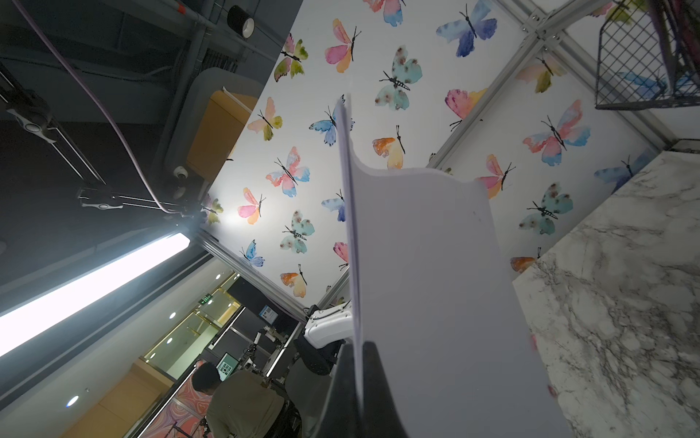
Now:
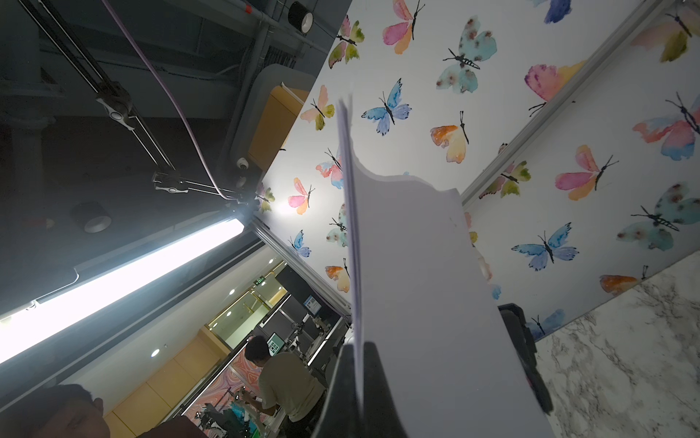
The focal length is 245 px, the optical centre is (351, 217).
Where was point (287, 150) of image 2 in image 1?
[235, 160]
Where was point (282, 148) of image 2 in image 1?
[229, 158]
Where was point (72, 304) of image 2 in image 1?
out of view
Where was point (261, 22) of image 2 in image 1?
[196, 23]
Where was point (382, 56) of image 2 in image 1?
[325, 73]
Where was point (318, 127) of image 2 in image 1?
[267, 137]
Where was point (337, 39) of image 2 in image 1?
[282, 55]
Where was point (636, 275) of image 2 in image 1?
[534, 255]
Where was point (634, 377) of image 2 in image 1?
[532, 334]
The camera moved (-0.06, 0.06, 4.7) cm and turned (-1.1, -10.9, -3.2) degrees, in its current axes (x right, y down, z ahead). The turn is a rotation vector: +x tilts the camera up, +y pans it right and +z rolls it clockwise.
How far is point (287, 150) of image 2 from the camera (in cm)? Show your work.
In image 1: (235, 160)
Lens distortion: small
Without the rotation = (235, 160) rotated by (1.1, 10.9, 3.2) degrees = (291, 154)
Disparity in x = 291 - 287 = 4 px, too small to triangulate
Depth ≈ 82.5 cm
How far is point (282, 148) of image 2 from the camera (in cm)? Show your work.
In image 1: (229, 158)
Lens distortion: small
Without the rotation = (229, 158) rotated by (1.1, 10.9, 3.2) degrees = (286, 152)
Disparity in x = 286 - 282 = 4 px, too small to triangulate
Depth ≈ 82.8 cm
